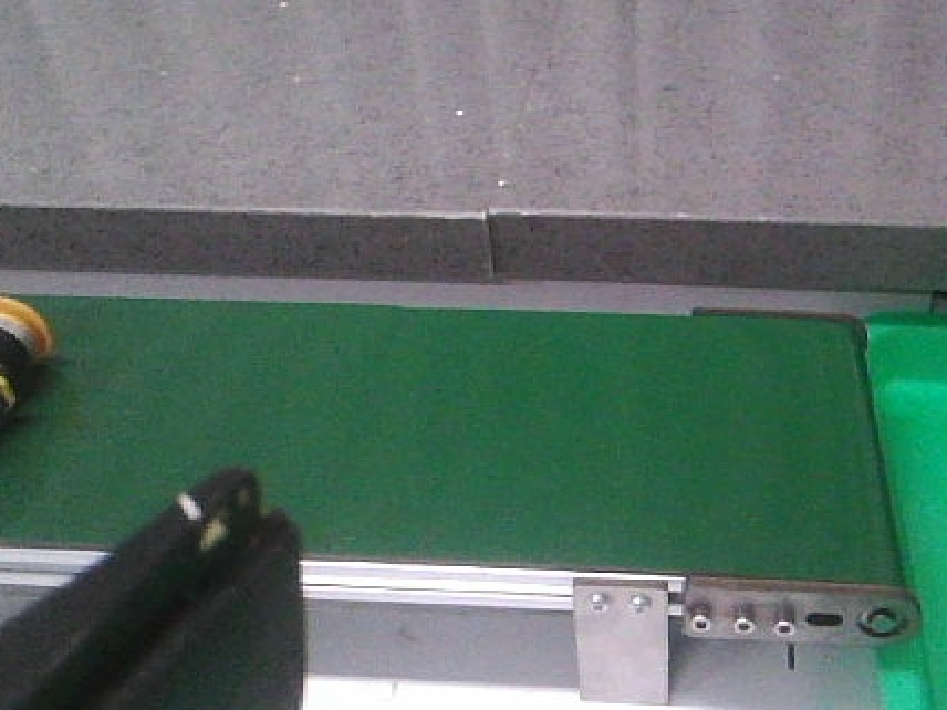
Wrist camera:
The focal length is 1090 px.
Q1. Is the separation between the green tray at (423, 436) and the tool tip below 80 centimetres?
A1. yes

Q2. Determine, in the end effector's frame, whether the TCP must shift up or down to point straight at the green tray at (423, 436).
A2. down

